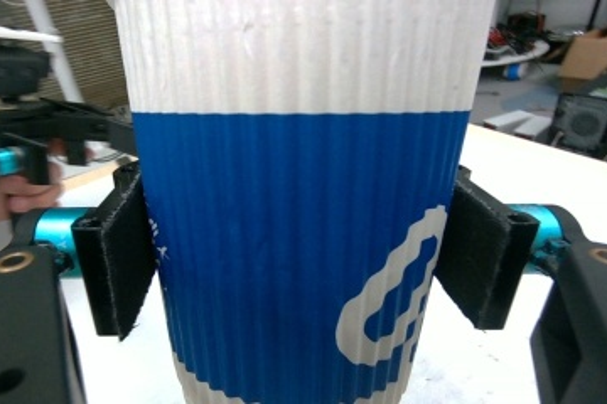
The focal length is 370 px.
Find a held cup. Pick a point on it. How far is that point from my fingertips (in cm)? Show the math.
Where the fingertips would meet: pixel (286, 222), depth ≈ 11.2 cm
Held cup: pixel (297, 209), depth ≈ 6.1 cm
Ahead = object depth - fingertip depth = 6.1 - 11.2 = -5.1 cm
Right of the fingertips ≈ -0.2 cm
Down from the fingertips ≈ -0.5 cm
Straight-line distance = √(ahead² + right² + down²) = √((-5.1)² + (-0.2)² + (-0.5)²) = 5.1 cm
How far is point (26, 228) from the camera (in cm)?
8.2
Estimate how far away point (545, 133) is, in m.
1.44
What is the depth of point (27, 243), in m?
0.08
